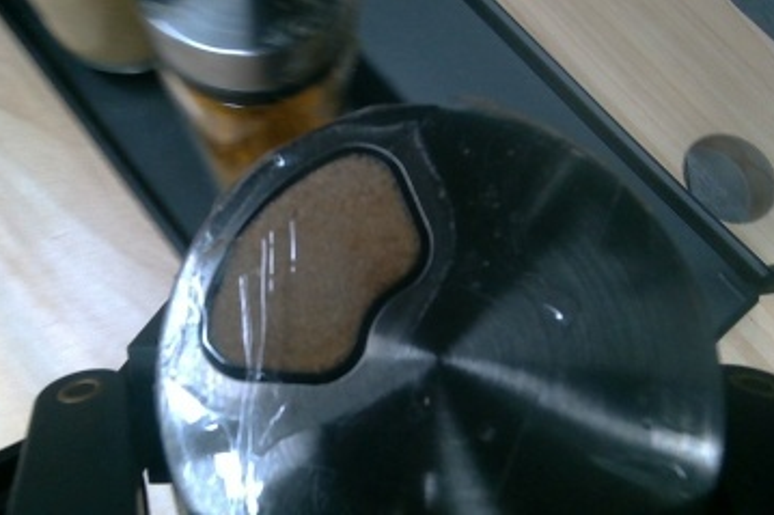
Question: To pick up the small grey round disc at (729,179), how wide is it across? Reply in plain English.
Answer: Maybe 0.052 meters.

